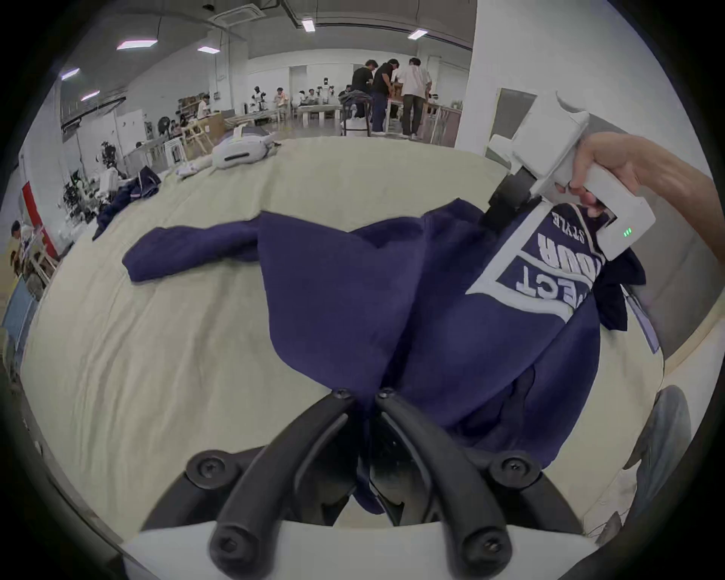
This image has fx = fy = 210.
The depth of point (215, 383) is 134 mm.
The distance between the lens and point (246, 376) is 142 mm.
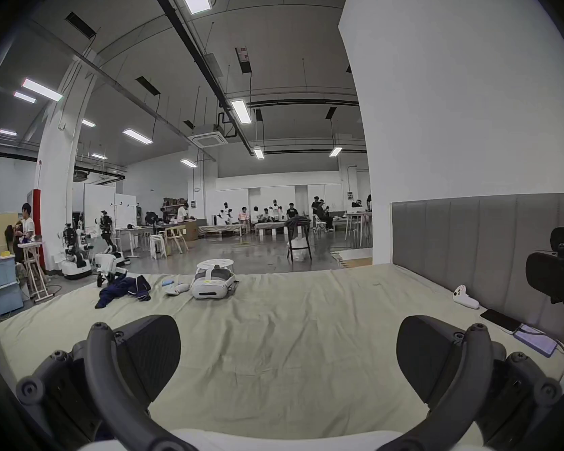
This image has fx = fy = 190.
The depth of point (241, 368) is 350 mm.
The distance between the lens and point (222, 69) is 4255 mm.
